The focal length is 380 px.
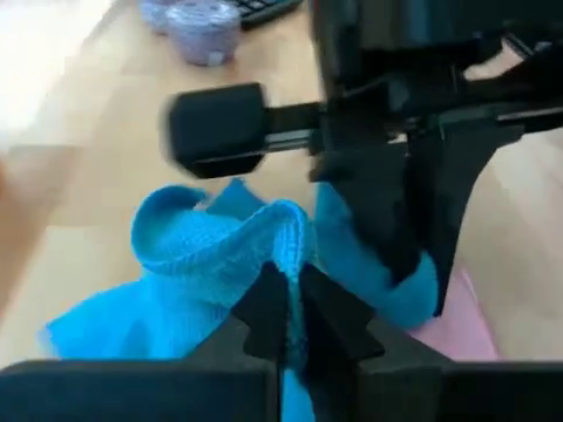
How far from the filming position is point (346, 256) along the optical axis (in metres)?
0.164

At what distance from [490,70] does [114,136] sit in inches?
14.11

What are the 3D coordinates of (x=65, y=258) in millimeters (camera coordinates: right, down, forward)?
(-115, 25, 193)

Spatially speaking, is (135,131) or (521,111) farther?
(135,131)

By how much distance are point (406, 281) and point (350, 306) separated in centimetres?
9.7

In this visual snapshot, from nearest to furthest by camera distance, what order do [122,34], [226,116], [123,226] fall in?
[226,116], [123,226], [122,34]

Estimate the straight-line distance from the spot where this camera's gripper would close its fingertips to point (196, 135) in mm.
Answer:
68

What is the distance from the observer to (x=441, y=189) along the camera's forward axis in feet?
0.507

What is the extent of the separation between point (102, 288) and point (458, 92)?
179 millimetres

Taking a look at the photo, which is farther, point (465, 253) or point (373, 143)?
point (465, 253)

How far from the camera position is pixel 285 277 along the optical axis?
0.096 meters

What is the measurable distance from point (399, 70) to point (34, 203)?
211 millimetres

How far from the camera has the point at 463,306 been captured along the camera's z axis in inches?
7.80

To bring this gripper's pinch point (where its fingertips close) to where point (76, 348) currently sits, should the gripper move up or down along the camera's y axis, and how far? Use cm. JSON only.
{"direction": "down", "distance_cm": 3.7}

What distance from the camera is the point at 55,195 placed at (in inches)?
8.80

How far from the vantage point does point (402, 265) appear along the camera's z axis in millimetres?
165

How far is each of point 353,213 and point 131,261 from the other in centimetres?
11.7

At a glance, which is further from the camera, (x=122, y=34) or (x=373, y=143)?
(x=122, y=34)

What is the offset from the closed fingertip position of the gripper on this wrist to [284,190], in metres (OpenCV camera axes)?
(-0.001, -0.033, 0.134)

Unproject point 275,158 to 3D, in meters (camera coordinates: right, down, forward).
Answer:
(-0.005, -0.036, 0.266)

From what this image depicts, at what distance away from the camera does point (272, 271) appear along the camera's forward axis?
9.8 centimetres

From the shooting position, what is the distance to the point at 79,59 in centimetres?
34.9

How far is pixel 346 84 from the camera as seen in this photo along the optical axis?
0.480 feet

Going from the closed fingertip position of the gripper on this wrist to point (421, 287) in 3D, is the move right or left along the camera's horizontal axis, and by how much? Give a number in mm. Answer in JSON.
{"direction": "right", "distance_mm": 57}

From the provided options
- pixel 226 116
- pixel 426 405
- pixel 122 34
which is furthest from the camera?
pixel 122 34

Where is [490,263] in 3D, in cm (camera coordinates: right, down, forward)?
(11.7, 2.9, 22.1)

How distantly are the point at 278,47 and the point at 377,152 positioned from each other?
29.3 cm
